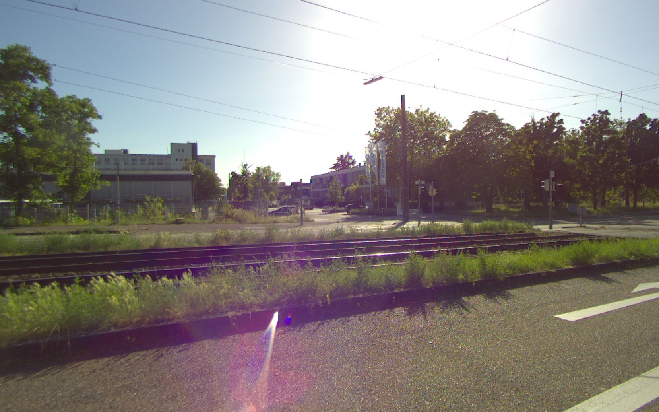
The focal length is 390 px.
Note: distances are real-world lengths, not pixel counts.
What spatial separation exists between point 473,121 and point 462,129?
1.77m

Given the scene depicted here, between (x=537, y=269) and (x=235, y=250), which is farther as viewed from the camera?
(x=235, y=250)

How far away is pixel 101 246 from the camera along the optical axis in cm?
1074

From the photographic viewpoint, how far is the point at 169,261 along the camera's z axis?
9148 mm

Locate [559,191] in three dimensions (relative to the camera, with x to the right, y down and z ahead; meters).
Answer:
(32.75, -2.00, 55.73)

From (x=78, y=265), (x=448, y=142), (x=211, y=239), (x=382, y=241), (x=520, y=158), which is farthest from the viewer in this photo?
(x=448, y=142)

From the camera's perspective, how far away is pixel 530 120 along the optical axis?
155ft

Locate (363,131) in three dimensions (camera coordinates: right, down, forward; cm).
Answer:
(599, -1253, 6814)

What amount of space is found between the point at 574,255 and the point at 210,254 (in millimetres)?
8424

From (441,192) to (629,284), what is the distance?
52.2m

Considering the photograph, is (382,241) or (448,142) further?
(448,142)

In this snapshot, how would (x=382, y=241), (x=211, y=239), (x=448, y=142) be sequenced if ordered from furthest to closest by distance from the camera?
(x=448, y=142) → (x=382, y=241) → (x=211, y=239)

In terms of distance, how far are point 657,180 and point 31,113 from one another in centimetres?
8323

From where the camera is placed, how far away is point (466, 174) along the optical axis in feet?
154

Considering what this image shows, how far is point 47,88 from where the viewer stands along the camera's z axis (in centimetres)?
2381

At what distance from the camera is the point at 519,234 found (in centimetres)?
1623

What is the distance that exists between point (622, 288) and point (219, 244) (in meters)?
10.00

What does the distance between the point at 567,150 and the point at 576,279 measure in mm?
48642

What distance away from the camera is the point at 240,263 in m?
8.58

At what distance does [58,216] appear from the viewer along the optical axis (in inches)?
883

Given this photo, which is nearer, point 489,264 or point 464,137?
point 489,264

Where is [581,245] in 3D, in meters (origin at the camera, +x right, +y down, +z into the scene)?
(5.54, 0.84, 8.62)

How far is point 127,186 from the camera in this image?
43.0 m
